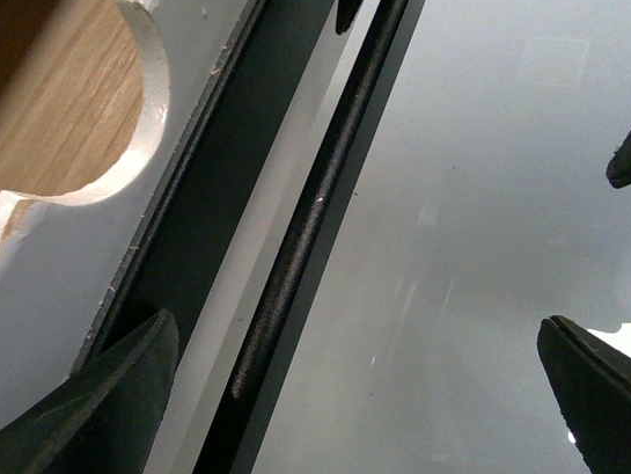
(1) Point column 592, row 281 is how far from the camera?
[A] 48.4 centimeters [B] 100.5 centimeters [C] 11.2 centimeters [D] 23.3 centimeters
Solution: D
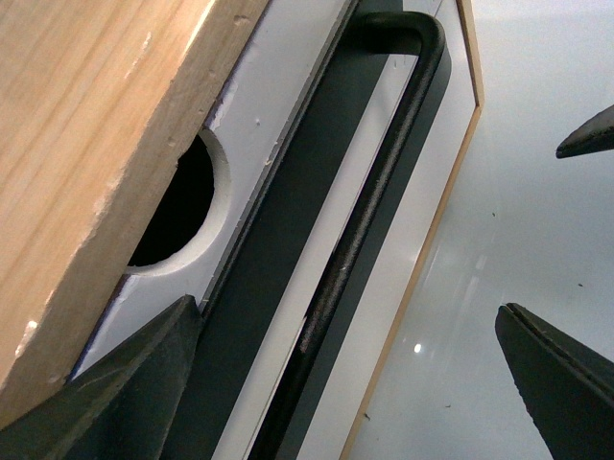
(2) Point column 71, row 100 is how far from the camera?
[A] 6.1 centimeters [B] 11.0 centimeters
Solution: B
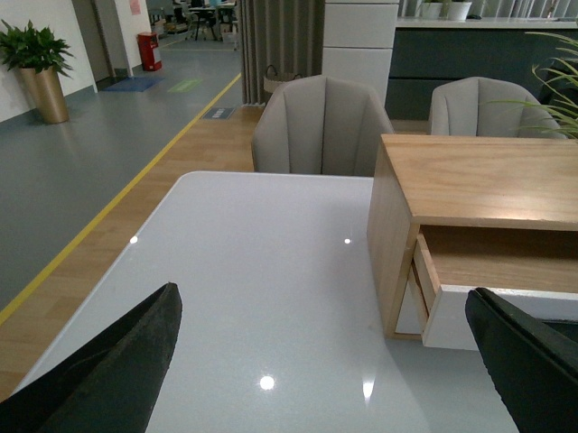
(3) Point column 397, row 320 is how far from the camera?
[A] 28.2 centimeters [B] 48.9 centimeters
Solution: B
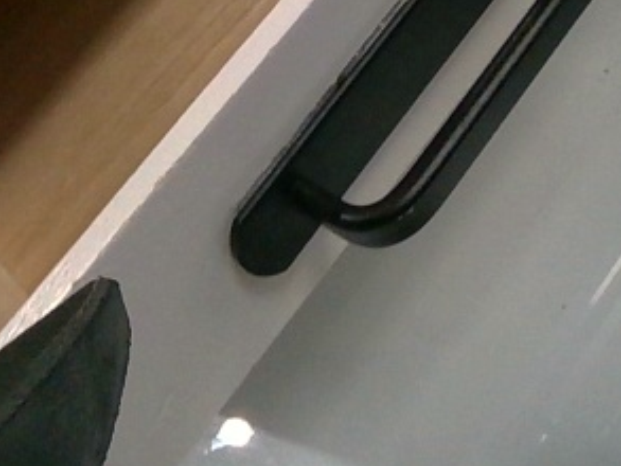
(4) Point column 3, row 390 is how far from the camera?
[A] 3.4 centimeters [B] 8.2 centimeters [C] 5.3 centimeters [D] 12.8 centimeters
Solution: B
